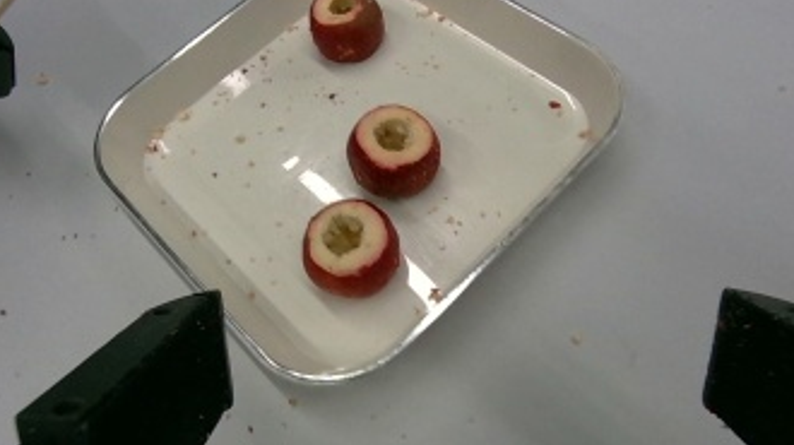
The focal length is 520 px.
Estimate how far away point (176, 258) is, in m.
0.167
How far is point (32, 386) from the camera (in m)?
0.176
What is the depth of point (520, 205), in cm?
17.7
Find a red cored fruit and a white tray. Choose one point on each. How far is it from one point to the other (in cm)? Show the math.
Red cored fruit: at (350, 244), depth ≈ 16.2 cm
White tray: at (222, 138), depth ≈ 20.5 cm
Gap in the image plane ≈ 7.1 cm
Depth gap = 20.5 − 16.2 = 4.3 cm
Distance = √(gap in the image plane² + depth gap²) = √(7.1² + 4.3²) = 8.3 cm
